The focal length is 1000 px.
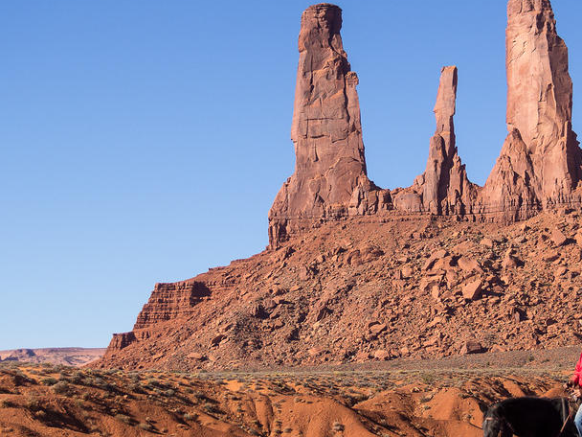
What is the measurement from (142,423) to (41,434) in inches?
248

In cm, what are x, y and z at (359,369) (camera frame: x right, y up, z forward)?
(533, -1172, 7714)

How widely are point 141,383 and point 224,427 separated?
341 inches

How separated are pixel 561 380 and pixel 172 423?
29407 millimetres

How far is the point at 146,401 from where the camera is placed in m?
32.2

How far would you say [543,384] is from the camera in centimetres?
4964

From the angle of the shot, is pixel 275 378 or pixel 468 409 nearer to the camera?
pixel 468 409

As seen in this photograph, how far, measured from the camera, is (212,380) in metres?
47.2

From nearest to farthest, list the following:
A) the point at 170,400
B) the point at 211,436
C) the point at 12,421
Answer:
the point at 12,421, the point at 211,436, the point at 170,400

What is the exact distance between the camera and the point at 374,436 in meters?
32.8

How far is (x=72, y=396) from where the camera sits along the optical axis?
2977 cm

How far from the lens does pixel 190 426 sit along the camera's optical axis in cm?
2968

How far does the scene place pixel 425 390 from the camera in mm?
44518

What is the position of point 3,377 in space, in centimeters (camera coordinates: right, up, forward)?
(-858, -474, 3033)

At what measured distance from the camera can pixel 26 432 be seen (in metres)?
22.3

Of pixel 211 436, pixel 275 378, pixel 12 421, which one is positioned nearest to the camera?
pixel 12 421

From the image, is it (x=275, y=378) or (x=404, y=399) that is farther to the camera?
(x=275, y=378)

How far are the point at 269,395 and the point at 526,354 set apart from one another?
40562 mm

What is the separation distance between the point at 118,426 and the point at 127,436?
0.78 metres

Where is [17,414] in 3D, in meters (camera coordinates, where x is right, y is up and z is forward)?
(-6.42, -4.61, 23.87)

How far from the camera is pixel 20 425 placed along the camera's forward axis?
74.8ft

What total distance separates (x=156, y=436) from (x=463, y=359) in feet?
176
